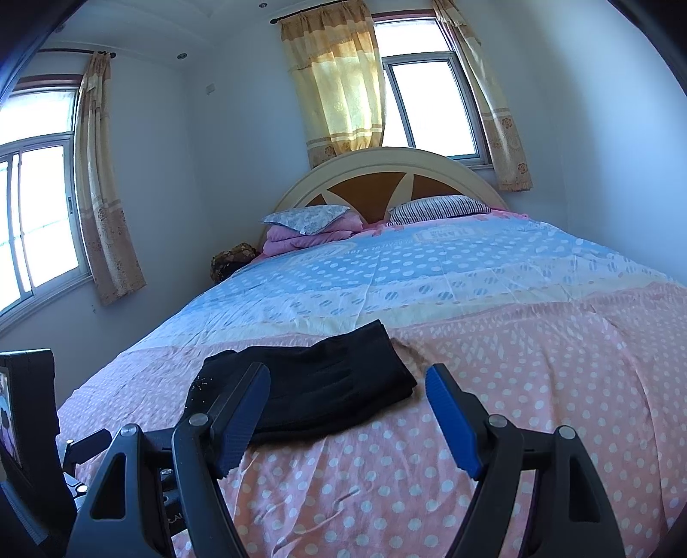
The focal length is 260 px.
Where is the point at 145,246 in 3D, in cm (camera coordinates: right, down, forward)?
(-133.2, -33.1, 135.3)

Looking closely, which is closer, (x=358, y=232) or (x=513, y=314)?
(x=513, y=314)

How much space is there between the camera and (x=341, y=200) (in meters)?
1.77

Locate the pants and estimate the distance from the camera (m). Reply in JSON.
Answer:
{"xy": [318, 386], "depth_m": 0.286}

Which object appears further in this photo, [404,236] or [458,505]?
[404,236]

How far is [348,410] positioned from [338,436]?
29mm

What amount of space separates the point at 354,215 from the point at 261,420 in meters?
1.39

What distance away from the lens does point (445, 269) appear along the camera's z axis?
2.036ft

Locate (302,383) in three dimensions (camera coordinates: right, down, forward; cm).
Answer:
(-5.3, 10.4, 30.0)

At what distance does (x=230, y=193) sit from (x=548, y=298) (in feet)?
7.14

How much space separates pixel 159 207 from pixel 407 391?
201.5 cm

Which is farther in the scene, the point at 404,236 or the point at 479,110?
the point at 479,110

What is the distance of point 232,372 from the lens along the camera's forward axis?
337 millimetres

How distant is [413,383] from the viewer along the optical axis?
24.7 cm

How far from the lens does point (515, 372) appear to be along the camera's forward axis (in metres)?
0.23

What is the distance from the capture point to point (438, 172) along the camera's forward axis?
5.140ft

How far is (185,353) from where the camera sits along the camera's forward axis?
1.650 ft

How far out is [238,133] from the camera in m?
1.70
